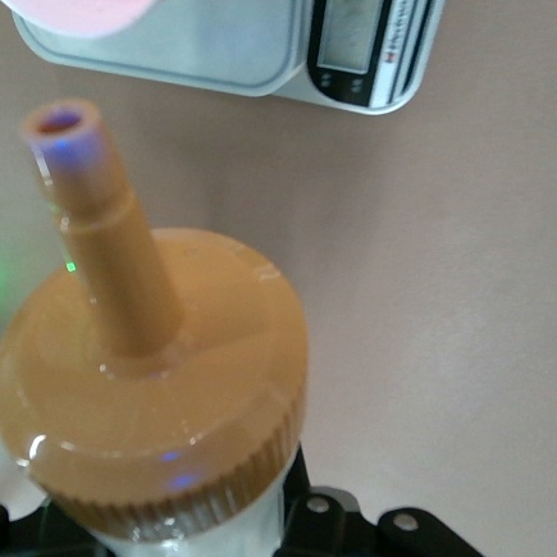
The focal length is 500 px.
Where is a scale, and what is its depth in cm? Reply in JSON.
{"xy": [337, 40], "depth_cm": 21.4}
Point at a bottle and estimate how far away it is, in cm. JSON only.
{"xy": [149, 373], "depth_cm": 8.2}
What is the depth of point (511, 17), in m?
0.20
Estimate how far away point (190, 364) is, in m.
0.08
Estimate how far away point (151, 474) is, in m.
0.07
